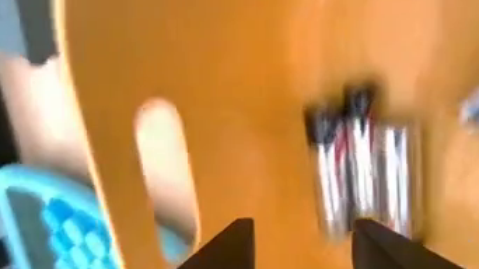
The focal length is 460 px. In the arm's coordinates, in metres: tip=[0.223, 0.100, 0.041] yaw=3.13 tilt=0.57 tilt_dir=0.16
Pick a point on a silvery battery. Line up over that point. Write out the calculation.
Silvery battery: pixel (327, 139)
Where the gripper would land: (383, 166)
Gap right in the image ≈ -0.019 m
Gap up in the image ≈ 0.007 m
Image right, in the arm's axes = (cos(yaw), sin(yaw)) = (cos(3.13), sin(3.13)) = (-1.000, 0.012)
Image up, in the arm's axes = (-sin(yaw), cos(yaw)) = (-0.012, -1.000)
Move = gap right × image right + gap up × image up = -0.019 × (-1.000, 0.012) + 0.007 × (-0.012, -1.000) = (0.019, -0.007) m
Target = tip + move = (0.223, 0.100) + (0.019, -0.007) = (0.242, 0.093) m
Distance to move = √(0.019² + (-0.007)²) = 0.02025 m
Lined up to begin with (within 0.02 m)? 0.02025 ≥ 0.02, so no
